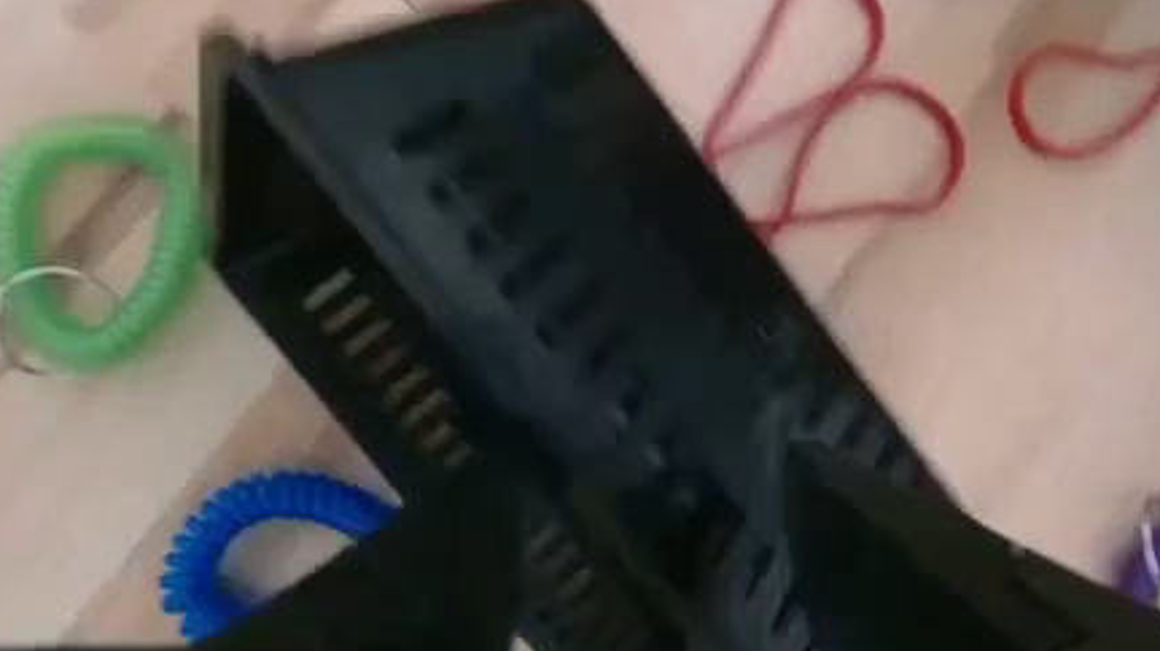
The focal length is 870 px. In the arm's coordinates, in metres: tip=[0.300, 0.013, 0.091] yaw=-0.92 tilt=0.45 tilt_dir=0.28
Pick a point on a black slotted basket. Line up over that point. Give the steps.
Black slotted basket: pixel (499, 138)
Spot straight below the gripper: (553, 442)
Offset right in the image: about -0.020 m
Offset up in the image: about 0.043 m
Image right, in the arm's axes = (cos(yaw), sin(yaw)) = (cos(-0.92), sin(-0.92)) = (0.606, -0.796)
Image up, in the arm's axes = (-sin(yaw), cos(yaw)) = (0.796, 0.606)
Move = offset right * image right + offset up * image up = -0.020 * (0.606, -0.796) + 0.043 * (0.796, 0.606) = (0.022, 0.042) m
New position = tip + move = (0.300, 0.013) + (0.022, 0.042) = (0.322, 0.055) m
Distance to move = sqrt(0.022^2 + 0.042^2) = 0.047 m
Lined up already (within 0.02 m)? 0.047 >= 0.02, so no
